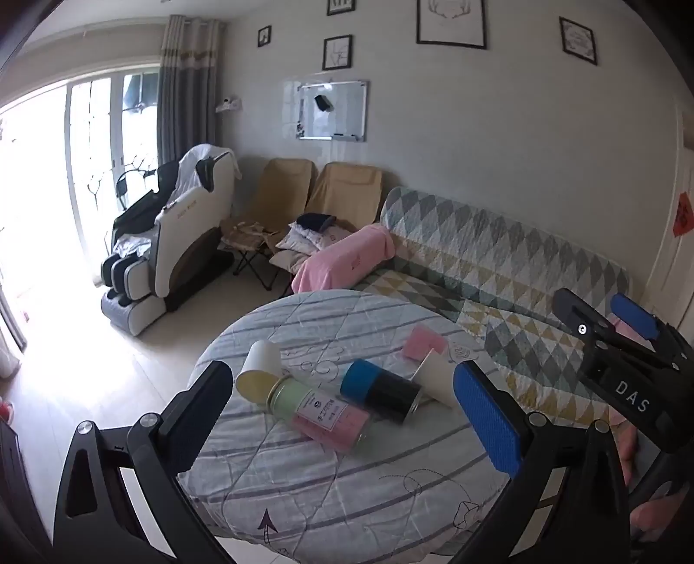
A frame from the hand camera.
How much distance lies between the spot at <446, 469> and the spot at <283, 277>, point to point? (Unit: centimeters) 191.8 cm
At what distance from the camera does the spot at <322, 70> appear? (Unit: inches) 58.2 in
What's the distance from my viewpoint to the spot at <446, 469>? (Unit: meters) 0.287 m
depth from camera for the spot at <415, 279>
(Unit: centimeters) 144.9 cm
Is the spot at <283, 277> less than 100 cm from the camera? nope
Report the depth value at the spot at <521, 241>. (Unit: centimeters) 116.2 cm
